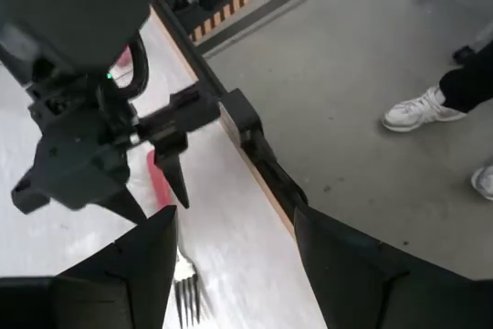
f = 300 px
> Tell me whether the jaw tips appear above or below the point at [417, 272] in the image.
Above
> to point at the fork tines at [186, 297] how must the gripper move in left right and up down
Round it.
0.03 m left, then 0.16 m down
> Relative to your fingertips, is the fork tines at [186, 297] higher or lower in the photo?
Lower
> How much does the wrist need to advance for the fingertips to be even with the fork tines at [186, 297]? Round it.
Around 0.13 m
